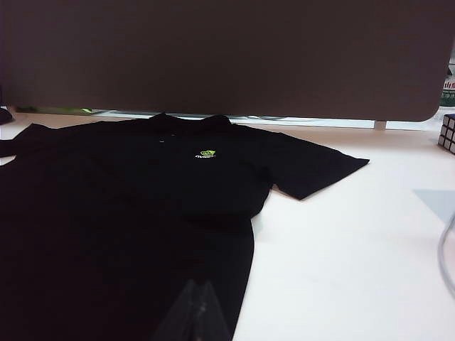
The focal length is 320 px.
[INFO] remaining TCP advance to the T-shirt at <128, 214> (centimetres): 26
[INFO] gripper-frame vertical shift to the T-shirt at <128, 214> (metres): down: 0.19
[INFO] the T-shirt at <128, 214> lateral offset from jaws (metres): left: 0.13
